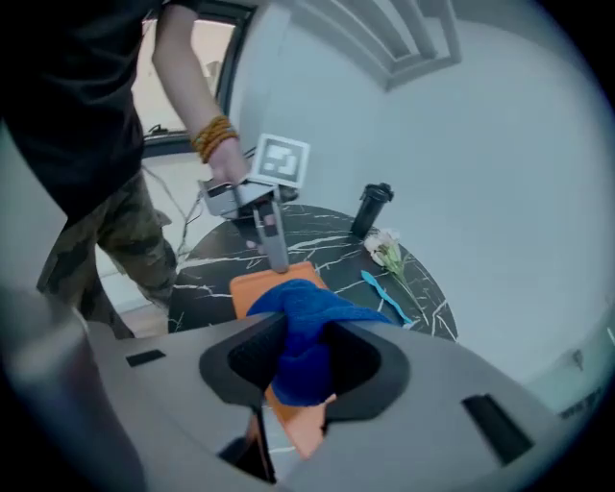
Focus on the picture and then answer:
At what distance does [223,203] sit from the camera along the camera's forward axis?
181 mm

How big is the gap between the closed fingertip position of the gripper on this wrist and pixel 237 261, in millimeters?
258

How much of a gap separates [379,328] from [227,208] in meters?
0.22

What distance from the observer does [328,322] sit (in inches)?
3.65

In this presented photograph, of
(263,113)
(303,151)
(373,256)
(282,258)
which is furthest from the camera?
(263,113)

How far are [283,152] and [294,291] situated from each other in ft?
0.52

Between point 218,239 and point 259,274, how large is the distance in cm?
22.2

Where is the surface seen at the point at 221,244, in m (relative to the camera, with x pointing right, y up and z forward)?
(-0.221, -0.002, 0.337)

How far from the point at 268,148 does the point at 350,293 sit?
1.063 feet

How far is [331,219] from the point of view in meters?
0.60

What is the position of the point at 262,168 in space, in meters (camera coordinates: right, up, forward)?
(-0.054, 0.090, 0.157)

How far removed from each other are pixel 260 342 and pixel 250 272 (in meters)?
0.25

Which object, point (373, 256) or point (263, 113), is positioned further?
point (263, 113)

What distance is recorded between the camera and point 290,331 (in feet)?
0.32

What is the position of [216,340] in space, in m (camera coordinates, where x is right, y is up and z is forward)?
(-0.044, -0.047, 0.056)

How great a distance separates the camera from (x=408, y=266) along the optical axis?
0.48m

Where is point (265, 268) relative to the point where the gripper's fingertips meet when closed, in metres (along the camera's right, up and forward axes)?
(-0.090, -0.004, 0.215)

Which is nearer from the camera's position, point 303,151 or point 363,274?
point 303,151

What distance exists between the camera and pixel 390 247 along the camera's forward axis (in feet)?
1.34

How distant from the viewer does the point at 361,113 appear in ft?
2.15

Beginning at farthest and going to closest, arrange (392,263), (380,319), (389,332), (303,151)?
(392,263) → (303,151) → (380,319) → (389,332)

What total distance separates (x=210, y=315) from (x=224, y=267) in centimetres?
11.1

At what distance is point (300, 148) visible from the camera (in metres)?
0.16

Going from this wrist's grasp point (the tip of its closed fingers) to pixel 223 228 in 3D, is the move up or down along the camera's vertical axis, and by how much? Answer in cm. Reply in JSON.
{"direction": "up", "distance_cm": 9.9}

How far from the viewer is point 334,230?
1.770 ft

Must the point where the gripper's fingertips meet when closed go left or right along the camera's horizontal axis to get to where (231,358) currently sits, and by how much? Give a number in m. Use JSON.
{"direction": "left", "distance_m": 0.026}

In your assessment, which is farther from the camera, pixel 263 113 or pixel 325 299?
pixel 263 113
